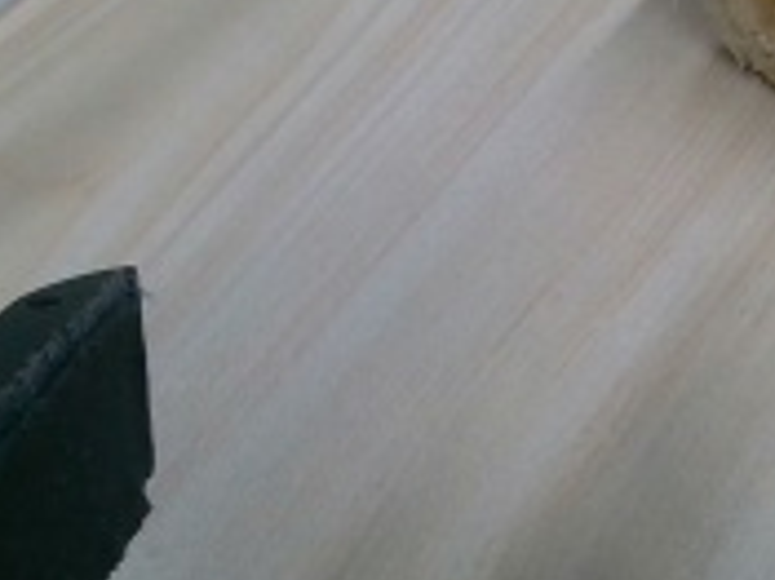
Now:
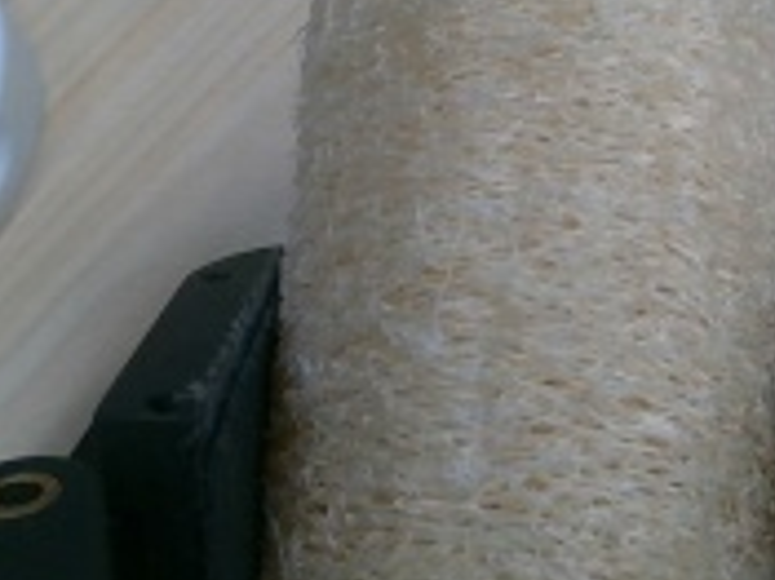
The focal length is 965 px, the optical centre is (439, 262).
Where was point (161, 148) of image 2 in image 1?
out of view
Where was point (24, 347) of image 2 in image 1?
out of view
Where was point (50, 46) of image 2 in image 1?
out of view
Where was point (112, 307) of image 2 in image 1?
out of view
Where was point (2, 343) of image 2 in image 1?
out of view
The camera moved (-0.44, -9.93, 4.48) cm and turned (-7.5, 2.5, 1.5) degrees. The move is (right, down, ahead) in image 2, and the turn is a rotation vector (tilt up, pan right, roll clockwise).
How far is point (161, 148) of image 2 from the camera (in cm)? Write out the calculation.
Match in image 1: out of view, so can't triangulate
Depth: about 15.2 cm
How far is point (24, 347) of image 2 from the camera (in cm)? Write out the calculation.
Match in image 1: out of view, so can't triangulate
Depth: about 13.9 cm
